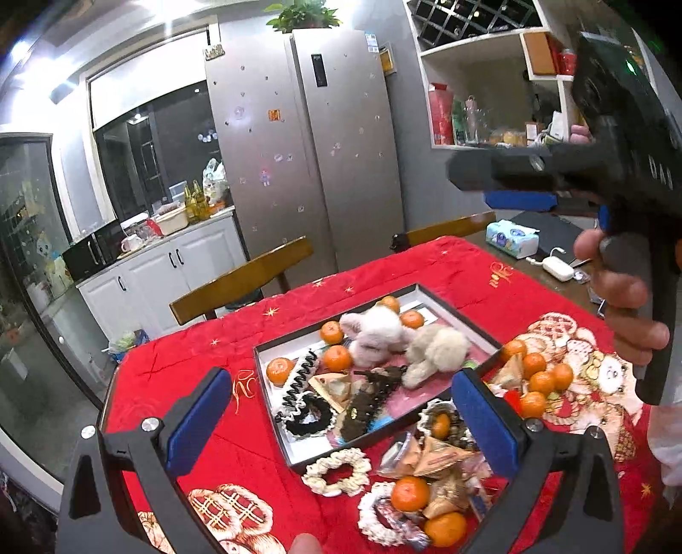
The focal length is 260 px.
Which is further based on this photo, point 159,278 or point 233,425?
point 159,278

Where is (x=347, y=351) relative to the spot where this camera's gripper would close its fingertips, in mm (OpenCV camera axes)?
(8, 51, 238)

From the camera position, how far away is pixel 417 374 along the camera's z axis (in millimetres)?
313

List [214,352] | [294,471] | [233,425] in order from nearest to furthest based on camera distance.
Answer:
[294,471]
[233,425]
[214,352]

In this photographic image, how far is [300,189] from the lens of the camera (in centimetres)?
118.7

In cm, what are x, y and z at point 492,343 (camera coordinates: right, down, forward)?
(21.8, 7.5, 32.7)

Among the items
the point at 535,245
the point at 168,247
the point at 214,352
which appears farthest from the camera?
the point at 168,247

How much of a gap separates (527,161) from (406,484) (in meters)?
0.26

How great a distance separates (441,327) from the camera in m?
0.32

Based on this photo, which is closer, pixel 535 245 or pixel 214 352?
pixel 214 352

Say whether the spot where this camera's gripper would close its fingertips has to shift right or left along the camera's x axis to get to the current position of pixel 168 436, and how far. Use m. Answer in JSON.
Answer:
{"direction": "left", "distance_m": 0.056}

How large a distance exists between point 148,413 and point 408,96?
158.2 centimetres

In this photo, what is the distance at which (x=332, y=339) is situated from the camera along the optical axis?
0.40 m

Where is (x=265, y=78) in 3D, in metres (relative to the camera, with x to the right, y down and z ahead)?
(-0.349, -0.978, 0.857)

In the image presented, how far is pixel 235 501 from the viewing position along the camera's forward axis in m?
0.21

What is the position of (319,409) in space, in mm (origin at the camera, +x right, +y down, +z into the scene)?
(-29, 150, 309)

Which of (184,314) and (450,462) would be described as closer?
(450,462)

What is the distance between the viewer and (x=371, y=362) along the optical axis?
0.36 meters

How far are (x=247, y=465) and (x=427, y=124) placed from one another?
141.7 cm

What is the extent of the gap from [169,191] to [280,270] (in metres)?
1.42

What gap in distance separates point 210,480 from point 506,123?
1.37 meters

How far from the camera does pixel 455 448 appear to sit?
0.669 feet

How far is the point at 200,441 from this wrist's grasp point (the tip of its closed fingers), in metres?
0.08

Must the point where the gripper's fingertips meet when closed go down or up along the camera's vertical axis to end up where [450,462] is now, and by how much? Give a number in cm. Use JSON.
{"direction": "down", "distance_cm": 12.0}

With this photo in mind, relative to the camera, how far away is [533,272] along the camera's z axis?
51.5 centimetres

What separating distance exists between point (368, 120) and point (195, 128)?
1298 millimetres

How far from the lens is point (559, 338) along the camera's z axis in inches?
12.80
